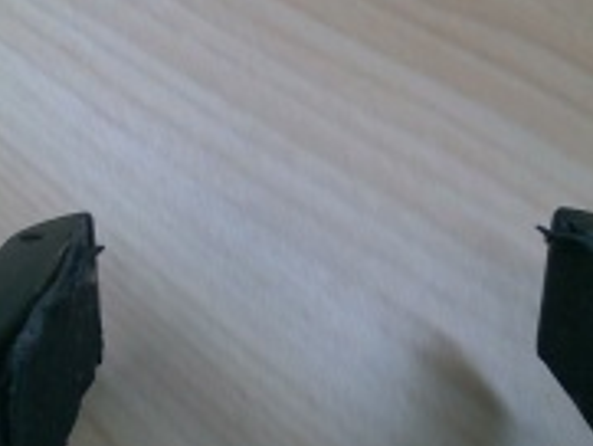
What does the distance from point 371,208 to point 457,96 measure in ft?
0.107

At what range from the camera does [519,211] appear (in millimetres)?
134

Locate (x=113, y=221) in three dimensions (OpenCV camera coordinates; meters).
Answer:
(-0.031, 0.000, 0.120)

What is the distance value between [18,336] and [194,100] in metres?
0.076

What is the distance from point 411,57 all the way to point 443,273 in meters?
0.048

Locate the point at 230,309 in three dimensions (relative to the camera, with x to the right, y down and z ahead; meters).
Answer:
(-0.011, 0.014, 0.117)

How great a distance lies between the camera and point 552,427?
116mm

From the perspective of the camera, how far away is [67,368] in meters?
0.077

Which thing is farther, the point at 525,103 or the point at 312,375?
the point at 525,103

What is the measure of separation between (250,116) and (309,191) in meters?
0.019

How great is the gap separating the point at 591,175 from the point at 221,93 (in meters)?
0.073

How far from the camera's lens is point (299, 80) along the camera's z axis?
0.140 m

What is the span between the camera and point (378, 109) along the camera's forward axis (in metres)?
0.139

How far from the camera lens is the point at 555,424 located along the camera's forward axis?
0.383ft

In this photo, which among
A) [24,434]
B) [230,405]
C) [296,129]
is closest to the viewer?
[24,434]

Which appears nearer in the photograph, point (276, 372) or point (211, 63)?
point (276, 372)

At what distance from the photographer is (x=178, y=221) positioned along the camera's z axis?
4.80 inches

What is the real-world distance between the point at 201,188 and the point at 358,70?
4.2cm

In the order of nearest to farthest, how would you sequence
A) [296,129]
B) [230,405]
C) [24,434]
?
[24,434]
[230,405]
[296,129]

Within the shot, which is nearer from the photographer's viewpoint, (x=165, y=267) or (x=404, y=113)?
(x=165, y=267)

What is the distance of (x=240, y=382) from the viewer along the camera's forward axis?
4.39 inches

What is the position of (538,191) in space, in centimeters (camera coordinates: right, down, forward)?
(4.6, -0.6, 13.7)

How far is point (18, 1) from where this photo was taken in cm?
13.8
